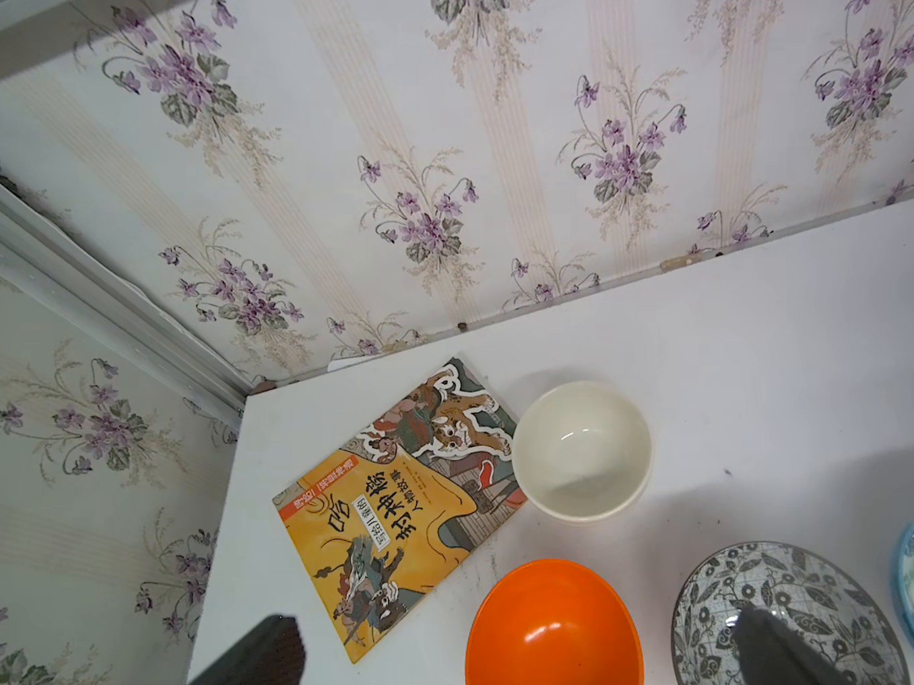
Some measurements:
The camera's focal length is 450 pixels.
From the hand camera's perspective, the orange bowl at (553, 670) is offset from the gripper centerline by 230 mm down.
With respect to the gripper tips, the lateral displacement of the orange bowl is 24 mm to the right.
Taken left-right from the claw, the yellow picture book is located 115 mm to the left.
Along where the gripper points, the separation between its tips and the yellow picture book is 276 mm.
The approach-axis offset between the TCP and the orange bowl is 135 mm.
